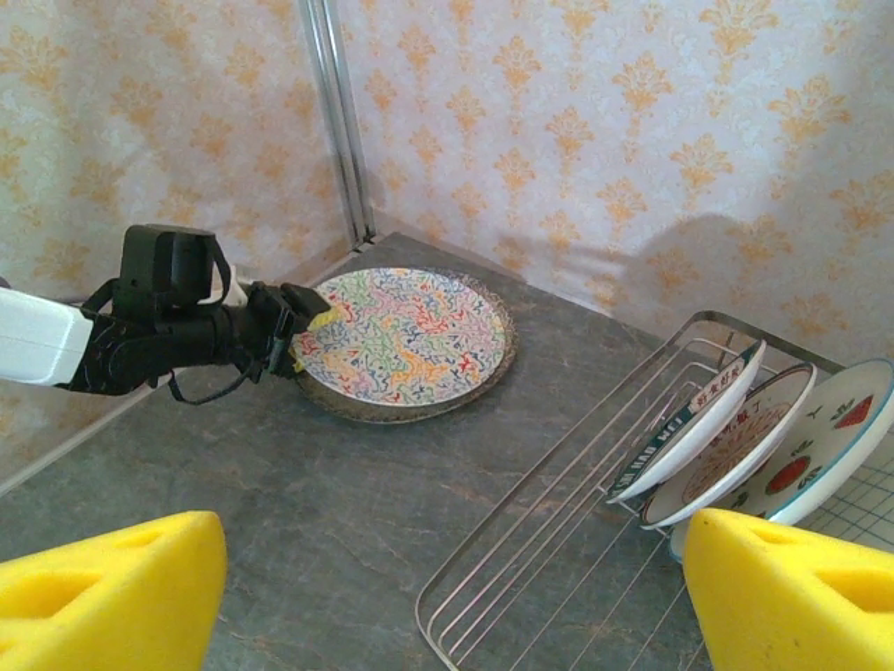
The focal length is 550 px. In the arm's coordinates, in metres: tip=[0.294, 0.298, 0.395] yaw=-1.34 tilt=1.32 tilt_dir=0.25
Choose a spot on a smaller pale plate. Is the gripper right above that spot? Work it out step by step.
Smaller pale plate: pixel (845, 420)
Where the gripper would land: below the image
Offset right in the image ≈ 0.264 m
Offset up in the image ≈ 0.204 m
Image right, in the arm's axes = (cos(yaw), sin(yaw)) = (cos(-1.34), sin(-1.34)) = (0.229, -0.973)
Image up, in the arm's axes = (-sin(yaw), cos(yaw)) = (0.973, 0.229)
Move = offset right × image right + offset up × image up = 0.264 × (0.229, -0.973) + 0.204 × (0.973, 0.229) = (0.259, -0.210) m
New position = tip + move = (0.294, 0.298) + (0.259, -0.210) = (0.553, 0.088) m
Distance to move = √(0.259² + (-0.210)²) = 0.333 m
Lined up (within 0.02 m)? 0.333 ≥ 0.02, so no
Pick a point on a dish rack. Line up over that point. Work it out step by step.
Dish rack: pixel (556, 583)
Where the gripper would land: below the image
Offset right in the image ≈ 0.061 m
Offset up in the image ≈ 0.161 m
Image right, in the arm's axes = (cos(yaw), sin(yaw)) = (cos(-1.34), sin(-1.34)) = (0.229, -0.973)
Image up, in the arm's axes = (-sin(yaw), cos(yaw)) = (0.973, 0.229)
Move = offset right × image right + offset up × image up = 0.061 × (0.229, -0.973) + 0.161 × (0.973, 0.229) = (0.171, -0.022) m
New position = tip + move = (0.294, 0.298) + (0.171, -0.022) = (0.465, 0.276) m
Distance to move = √(0.171² + (-0.022)²) = 0.172 m
Lined up already (within 0.02 m)? 0.172 ≥ 0.02, so no
